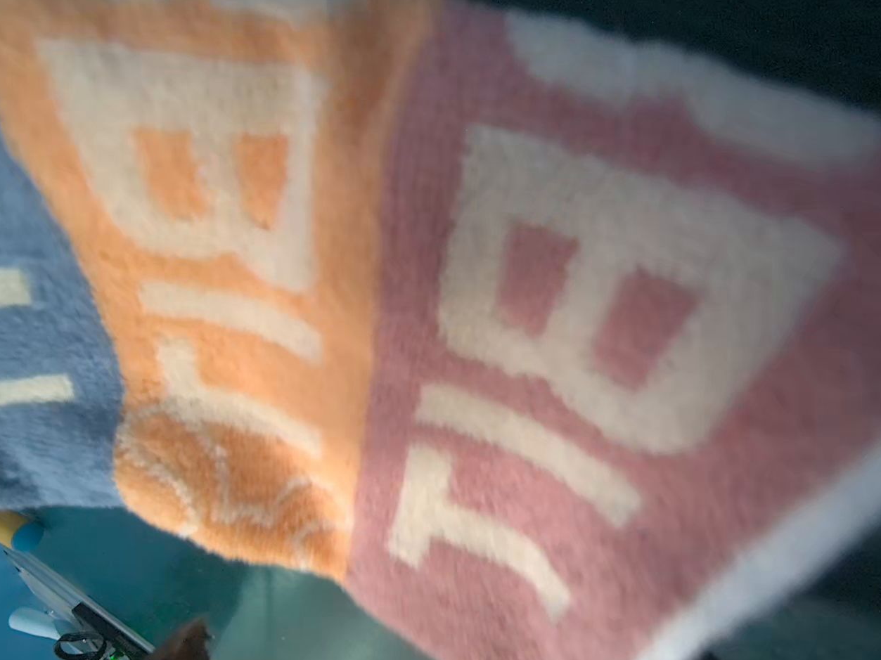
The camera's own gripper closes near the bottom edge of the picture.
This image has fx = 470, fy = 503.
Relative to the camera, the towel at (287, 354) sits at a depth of nine centimetres.
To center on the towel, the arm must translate left.
